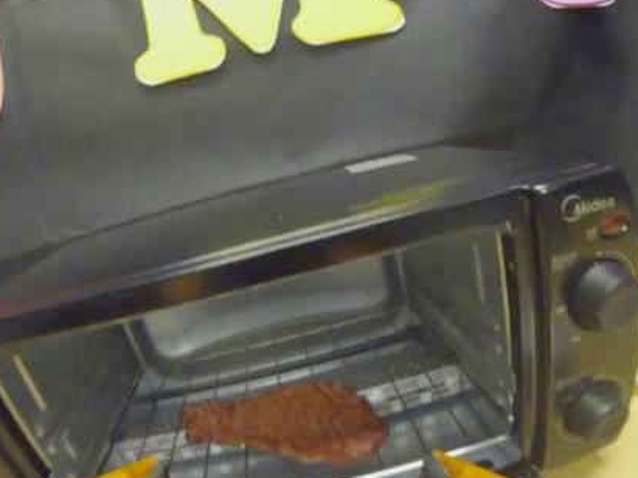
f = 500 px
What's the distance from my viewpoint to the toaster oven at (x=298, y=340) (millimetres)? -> 417 millimetres or so.
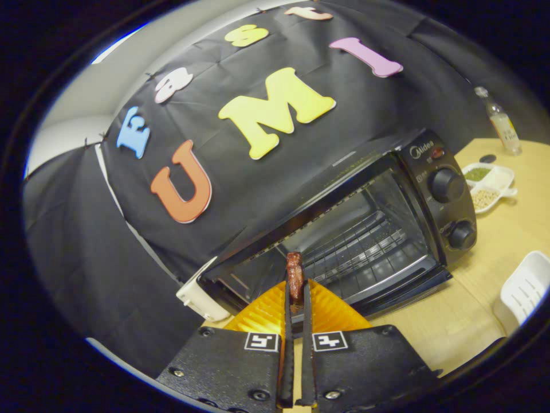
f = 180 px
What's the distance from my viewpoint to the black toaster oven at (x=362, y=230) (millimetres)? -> 339 millimetres or so.
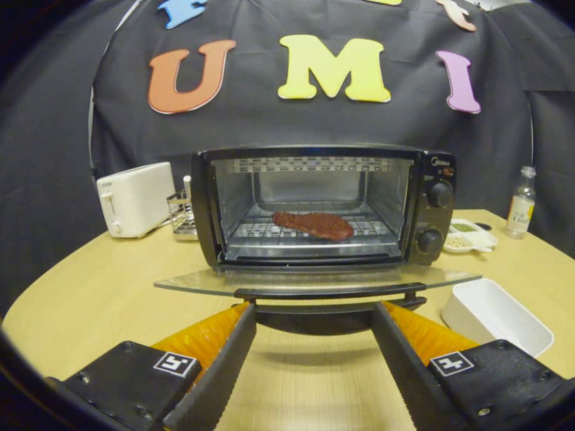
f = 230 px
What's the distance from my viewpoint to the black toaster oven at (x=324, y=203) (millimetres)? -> 493 millimetres or so.
